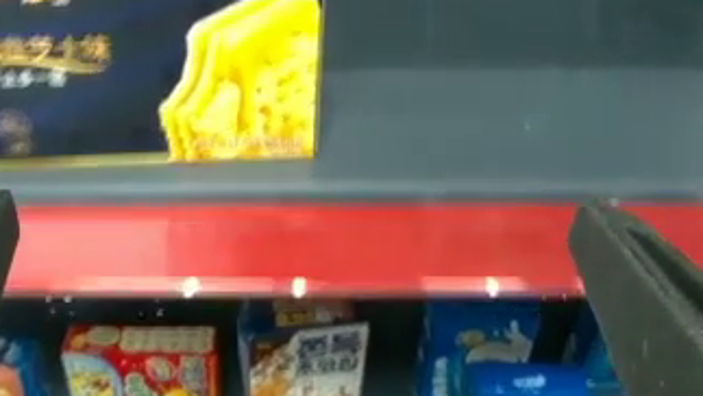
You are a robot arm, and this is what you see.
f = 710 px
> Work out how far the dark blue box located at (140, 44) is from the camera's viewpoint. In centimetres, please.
30.1 centimetres.
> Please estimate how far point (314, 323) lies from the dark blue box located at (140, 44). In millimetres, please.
347 millimetres.
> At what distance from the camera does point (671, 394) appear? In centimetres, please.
9.8 centimetres.
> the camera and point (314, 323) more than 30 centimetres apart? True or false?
True.
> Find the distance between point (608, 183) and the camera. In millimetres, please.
347 millimetres.
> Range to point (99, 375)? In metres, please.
0.648 metres.
